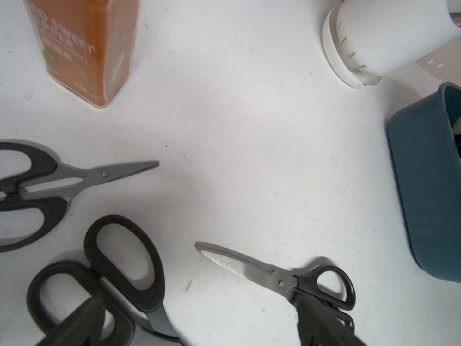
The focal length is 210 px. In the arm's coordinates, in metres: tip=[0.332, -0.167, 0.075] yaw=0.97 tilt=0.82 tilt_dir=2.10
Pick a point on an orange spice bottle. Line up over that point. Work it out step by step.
Orange spice bottle: at (85, 49)
Going straight down, the gripper lands at: (167, 284)
Error right in the image ≈ -0.061 m
Error up in the image ≈ 0.115 m
Image right, in the arm's axes = (cos(yaw), sin(yaw)) = (cos(0.97), sin(0.97)) = (0.565, 0.825)
Image up, in the arm's axes = (-sin(yaw), cos(yaw)) = (-0.825, 0.565)
Move = error right × image right + error up × image up = -0.061 × (0.565, 0.825) + 0.115 × (-0.825, 0.565) = (-0.129, 0.015) m
Target = tip + move = (0.332, -0.167) + (-0.129, 0.015) = (0.203, -0.152) m
Length of the move = √((-0.129)² + 0.015²) = 0.130 m
Lined up already (within 0.02 m)? 0.130 ≥ 0.02, so no
